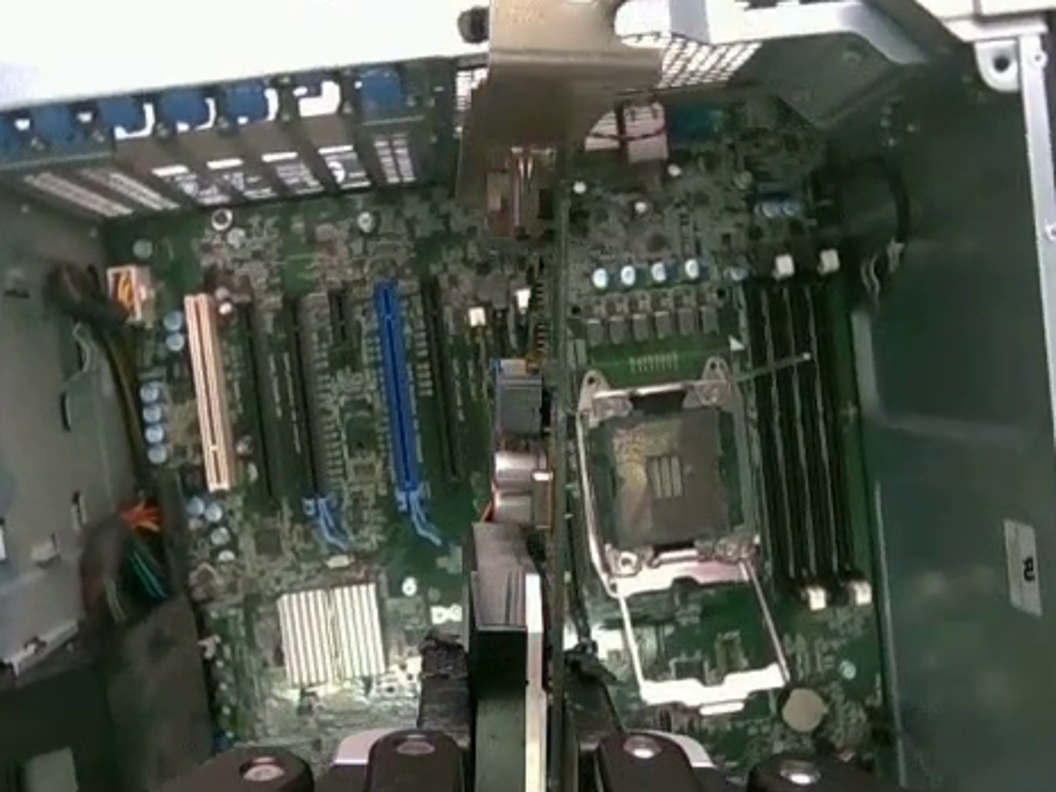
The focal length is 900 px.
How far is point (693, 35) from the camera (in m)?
0.260
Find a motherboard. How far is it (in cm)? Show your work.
Location: (342, 349)
Edge pixels: (169, 552), (857, 416)
Size in the image = sqrt((857 - 169)**2 + (552 - 416)**2) = 701 px
Real size ~ 31.3 cm
Distance from the camera = focal length * real size / size in the image = 900 * 31.3 / 701 = 40.2 cm
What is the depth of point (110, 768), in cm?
29.4
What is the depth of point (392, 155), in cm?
33.9
